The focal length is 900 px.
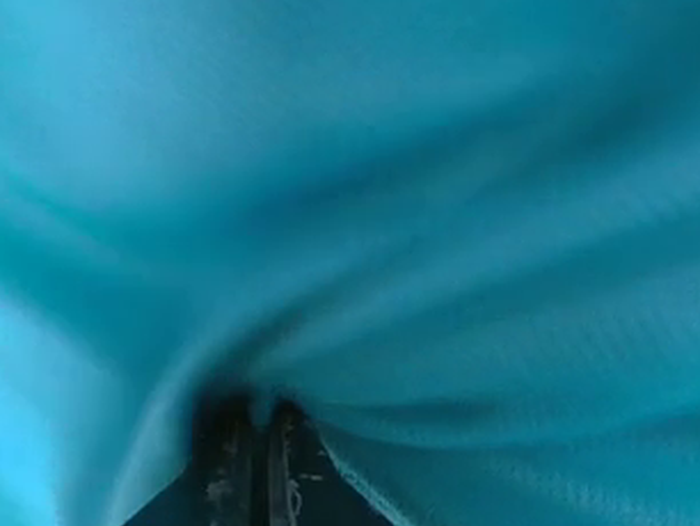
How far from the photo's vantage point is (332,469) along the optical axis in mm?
108

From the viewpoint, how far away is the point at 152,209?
0.427ft

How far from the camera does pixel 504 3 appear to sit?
10.0 cm

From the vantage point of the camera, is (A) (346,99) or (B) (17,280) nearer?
(A) (346,99)

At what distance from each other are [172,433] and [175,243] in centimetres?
3.5

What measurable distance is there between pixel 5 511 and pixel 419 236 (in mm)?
136

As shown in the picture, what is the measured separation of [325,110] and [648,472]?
0.208 feet

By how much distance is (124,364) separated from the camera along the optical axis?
151mm

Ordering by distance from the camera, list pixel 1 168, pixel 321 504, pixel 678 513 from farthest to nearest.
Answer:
pixel 1 168, pixel 678 513, pixel 321 504

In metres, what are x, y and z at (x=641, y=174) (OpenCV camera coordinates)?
(0.031, -0.009, 0.100)

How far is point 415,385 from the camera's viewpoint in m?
0.125

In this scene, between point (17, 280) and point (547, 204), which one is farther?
point (17, 280)

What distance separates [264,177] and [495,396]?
4.3cm

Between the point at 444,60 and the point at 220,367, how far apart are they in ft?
0.193

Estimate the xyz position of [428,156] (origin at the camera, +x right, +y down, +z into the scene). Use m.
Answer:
(0.009, -0.013, 0.110)

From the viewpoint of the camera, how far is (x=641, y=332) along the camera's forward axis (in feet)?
0.354

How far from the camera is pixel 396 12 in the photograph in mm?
104

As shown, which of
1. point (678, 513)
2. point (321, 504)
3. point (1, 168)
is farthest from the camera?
point (1, 168)

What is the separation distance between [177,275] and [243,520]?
53 mm

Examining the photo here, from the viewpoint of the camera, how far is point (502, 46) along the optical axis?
102 mm

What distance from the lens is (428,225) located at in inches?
4.42

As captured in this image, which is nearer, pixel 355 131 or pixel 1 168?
pixel 355 131

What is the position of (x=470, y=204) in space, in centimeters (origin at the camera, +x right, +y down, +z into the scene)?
(1.4, -0.7, 11.0)
